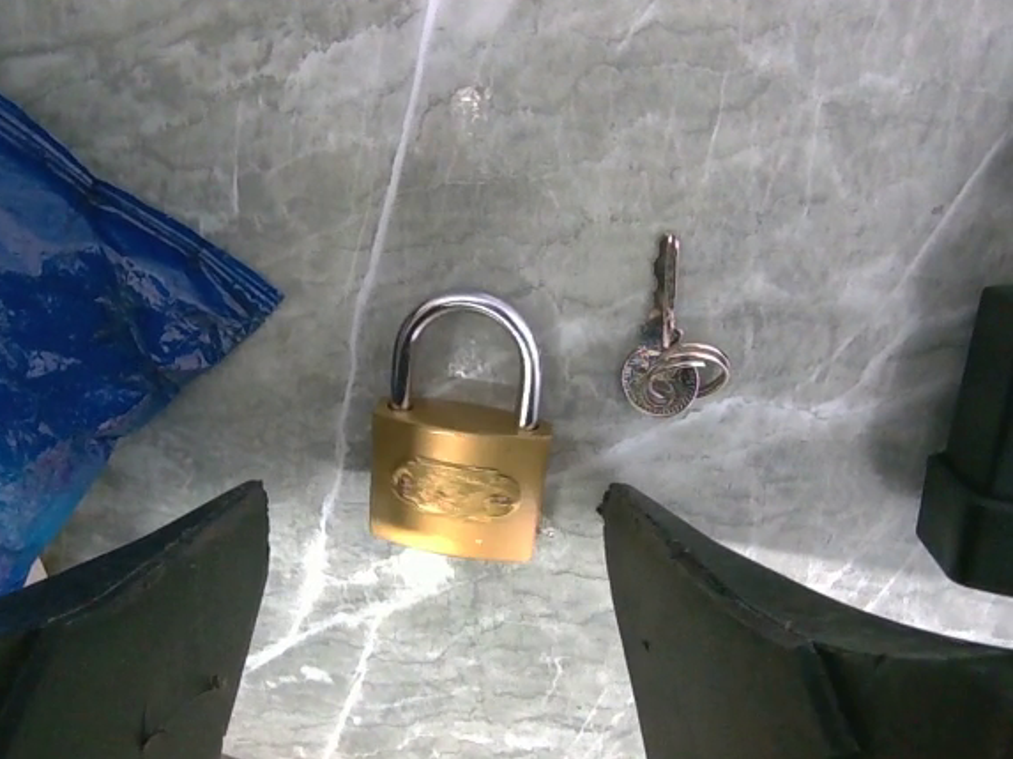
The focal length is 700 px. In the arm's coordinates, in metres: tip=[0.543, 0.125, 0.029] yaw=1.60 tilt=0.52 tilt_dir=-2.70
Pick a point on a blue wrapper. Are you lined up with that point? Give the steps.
Blue wrapper: at (23, 340)
Going straight down, the gripper lands at: (435, 494)
Error right in the picture ≈ -0.074 m
Error up in the picture ≈ 0.037 m
Picture right, in the arm's axes = (cos(yaw), sin(yaw)) = (cos(1.60), sin(1.60)) = (-0.029, 1.000)
Picture up, in the arm's axes = (-sin(yaw), cos(yaw)) = (-1.000, -0.029)
Move = error right × picture right + error up × picture up = -0.074 × (-0.029, 1.000) + 0.037 × (-1.000, -0.029) = (-0.035, -0.075) m
Target = tip + move = (0.543, 0.125) + (-0.035, -0.075) = (0.508, 0.050) m
Length of the move = √((-0.035)² + (-0.075)²) = 0.083 m
Lined up (within 0.02 m)? 0.083 ≥ 0.02, so no
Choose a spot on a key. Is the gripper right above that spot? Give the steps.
Key: at (665, 344)
Going straight down, the gripper lands at: (435, 494)
Error right in the picture ≈ 0.044 m
Error up in the picture ≈ 0.035 m
Picture right, in the arm's axes = (cos(yaw), sin(yaw)) = (cos(1.60), sin(1.60)) = (-0.029, 1.000)
Picture up, in the arm's axes = (-sin(yaw), cos(yaw)) = (-1.000, -0.029)
Move = error right × picture right + error up × picture up = 0.044 × (-0.029, 1.000) + 0.035 × (-1.000, -0.029) = (-0.036, 0.043) m
Target = tip + move = (0.543, 0.125) + (-0.036, 0.043) = (0.507, 0.168) m
Length of the move = √((-0.036)² + 0.043²) = 0.056 m
Lined up (within 0.02 m)? 0.056 ≥ 0.02, so no
